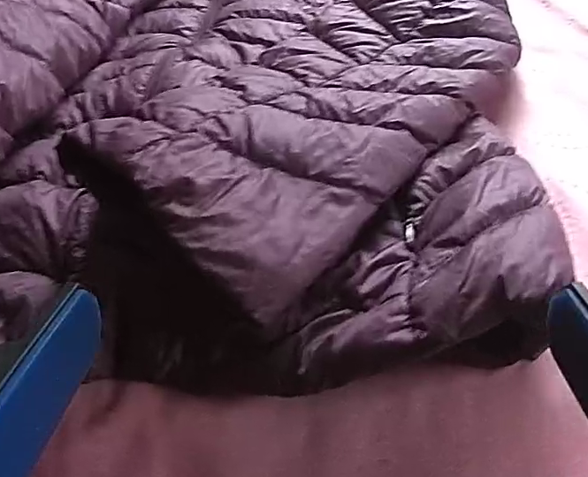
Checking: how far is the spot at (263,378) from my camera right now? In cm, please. 21.7 cm.
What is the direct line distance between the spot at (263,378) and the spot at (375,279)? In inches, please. 2.4 in.
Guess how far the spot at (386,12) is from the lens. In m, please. 0.383 m.
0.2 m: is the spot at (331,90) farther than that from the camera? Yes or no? Yes.
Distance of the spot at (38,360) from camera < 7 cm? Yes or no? No.
